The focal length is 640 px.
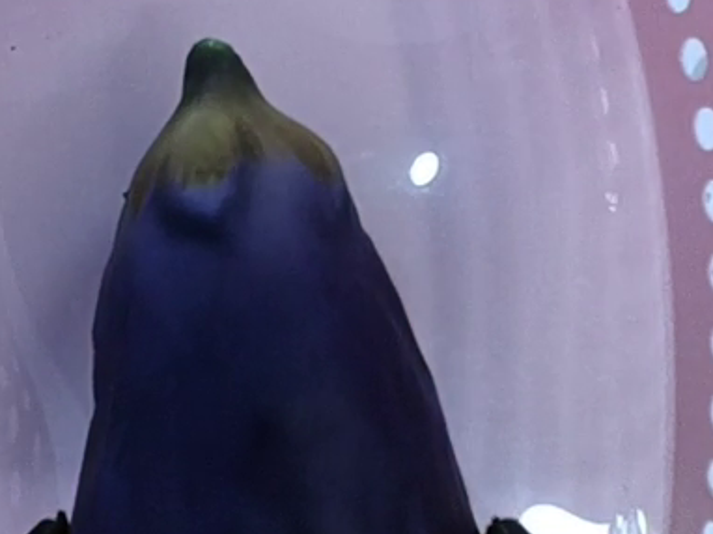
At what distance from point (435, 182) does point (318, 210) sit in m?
0.057

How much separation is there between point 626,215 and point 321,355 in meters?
0.093

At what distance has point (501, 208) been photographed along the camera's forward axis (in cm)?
13.6

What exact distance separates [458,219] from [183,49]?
2.76 inches

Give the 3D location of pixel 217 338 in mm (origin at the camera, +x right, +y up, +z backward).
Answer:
(-16, -9, -74)

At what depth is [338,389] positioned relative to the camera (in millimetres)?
75

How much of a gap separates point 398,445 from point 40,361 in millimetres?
91

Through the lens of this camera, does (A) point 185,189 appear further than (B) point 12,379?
No

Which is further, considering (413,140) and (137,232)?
(413,140)

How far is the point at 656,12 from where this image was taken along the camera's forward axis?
127mm

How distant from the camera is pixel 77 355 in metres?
0.130

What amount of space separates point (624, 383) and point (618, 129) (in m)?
0.058

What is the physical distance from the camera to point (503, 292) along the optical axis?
136mm

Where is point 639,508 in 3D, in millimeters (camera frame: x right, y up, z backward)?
(71, -59, -141)

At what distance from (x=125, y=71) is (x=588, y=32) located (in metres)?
0.107

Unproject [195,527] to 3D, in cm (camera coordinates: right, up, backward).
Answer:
(-1.8, -3.1, -6.8)

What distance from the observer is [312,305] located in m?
0.077

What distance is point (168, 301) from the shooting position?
0.250 feet

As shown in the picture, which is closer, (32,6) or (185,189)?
(185,189)

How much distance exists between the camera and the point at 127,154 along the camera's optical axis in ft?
0.425

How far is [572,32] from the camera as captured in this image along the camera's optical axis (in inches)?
5.35
